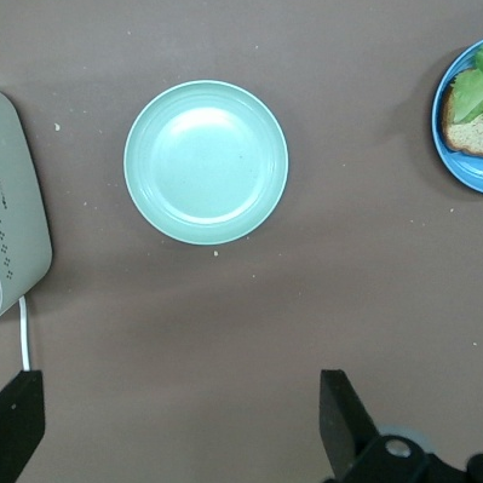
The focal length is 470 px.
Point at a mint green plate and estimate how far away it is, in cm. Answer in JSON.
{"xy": [205, 155], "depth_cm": 58.2}
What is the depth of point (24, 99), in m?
0.573
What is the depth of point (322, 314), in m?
0.622
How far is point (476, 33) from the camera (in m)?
0.575
